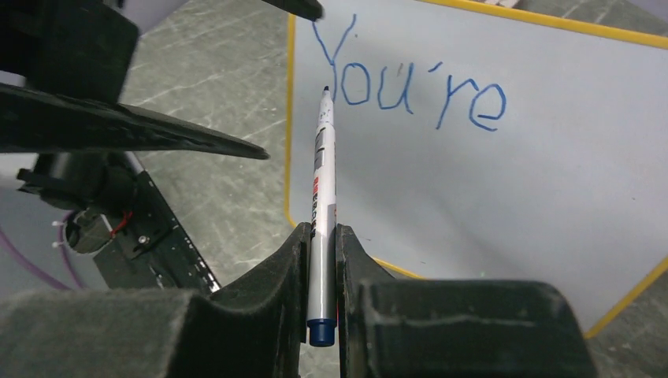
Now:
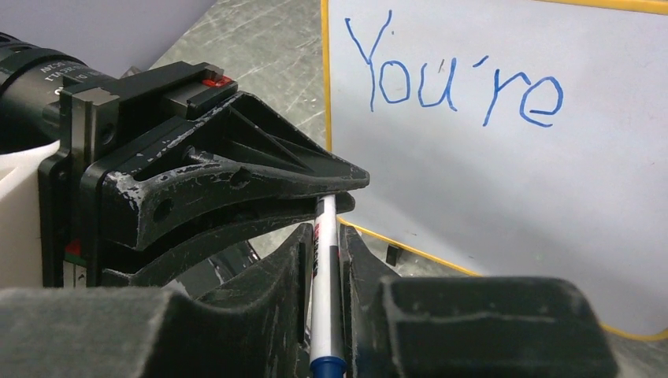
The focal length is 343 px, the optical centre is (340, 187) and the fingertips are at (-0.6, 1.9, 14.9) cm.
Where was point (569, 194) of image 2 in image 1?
[510, 196]
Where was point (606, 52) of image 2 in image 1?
[541, 63]
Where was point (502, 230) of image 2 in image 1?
[451, 233]
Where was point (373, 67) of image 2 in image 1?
[336, 68]
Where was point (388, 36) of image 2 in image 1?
[352, 39]
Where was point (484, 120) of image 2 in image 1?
[437, 124]
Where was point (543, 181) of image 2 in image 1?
[488, 183]
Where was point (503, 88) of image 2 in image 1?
[455, 93]
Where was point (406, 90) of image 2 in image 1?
[367, 92]
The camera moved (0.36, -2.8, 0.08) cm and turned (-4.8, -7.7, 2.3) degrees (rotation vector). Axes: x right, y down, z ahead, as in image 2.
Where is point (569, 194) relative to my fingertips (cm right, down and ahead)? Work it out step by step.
In image 1: (510, 196)
Lens distortion: small
With the camera's turn undone = (510, 196) rotated by (4.8, 7.7, -2.3) degrees = (572, 158)
Shift in y = 158 − 194 = -36 px
Pixels from centre = 158 − 187 = -29 px
Depth = (focal length × move down − pixels from centre × move ahead) ÷ shift = (343 × (-2.8) − (-29) × 0.08) ÷ (-36) = (-960.4 − (-2.32)) ÷ (-36) = -958.08 ÷ (-36) = 26.6 cm
Right of the camera ≈ 18.0 cm
Down from the camera ≈ 0.6 cm
Offset = (right, down, depth) − fingertips = (18.0, 0.6, 26.6) − (-0.6, 1.9, 14.9) = (18.6, -1.3, 11.7) cm
If I closed now, would that point be between the fingertips? no
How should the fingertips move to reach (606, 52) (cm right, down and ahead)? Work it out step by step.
In image 1: (541, 63)
Lens distortion: small
With the camera's turn undone = (541, 63) rotated by (4.8, 7.7, -2.3) degrees = (612, 5)
Shift in y = 5 − 52 = -47 px
Pixels from centre = 5 − 187 = -182 px
Depth = (focal length × move down − pixels from centre × move ahead) ÷ shift = (343 × (-2.8) − (-182) × 0.08) ÷ (-47) = (-960.4 − (-14.56)) ÷ (-47) = -945.84 ÷ (-47) = 20.1 cm
Right of the camera ≈ 15.8 cm
Down from the camera ≈ -8.0 cm
Offset = (right, down, depth) − fingertips = (15.8, -8.0, 20.1) − (-0.6, 1.9, 14.9) = (16.4, -9.9, 5.2) cm
If I closed now, would that point be between the fingertips? no
